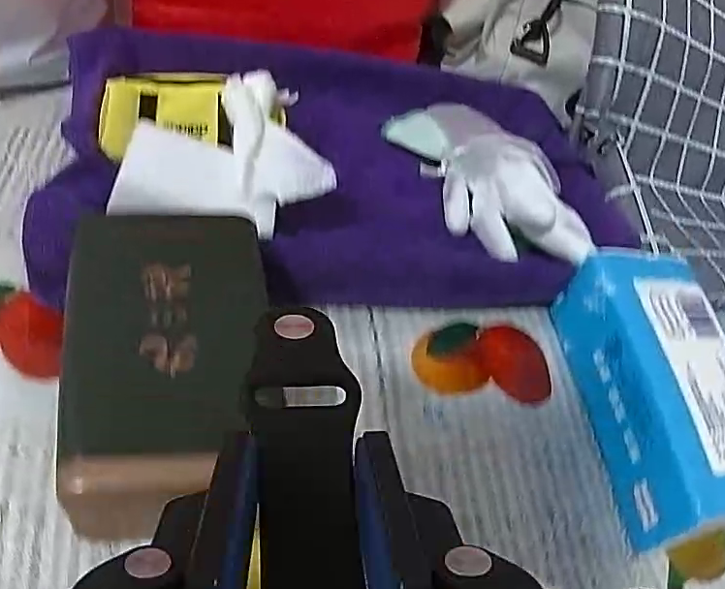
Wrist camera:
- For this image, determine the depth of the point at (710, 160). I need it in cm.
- 48.2 cm
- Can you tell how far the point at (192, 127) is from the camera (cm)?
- 32.8 cm
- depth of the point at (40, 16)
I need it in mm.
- 319 mm
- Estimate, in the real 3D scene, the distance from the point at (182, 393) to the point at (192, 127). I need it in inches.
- 7.7 in
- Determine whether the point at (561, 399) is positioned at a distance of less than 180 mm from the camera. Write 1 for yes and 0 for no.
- 0
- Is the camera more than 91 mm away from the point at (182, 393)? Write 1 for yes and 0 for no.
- 1
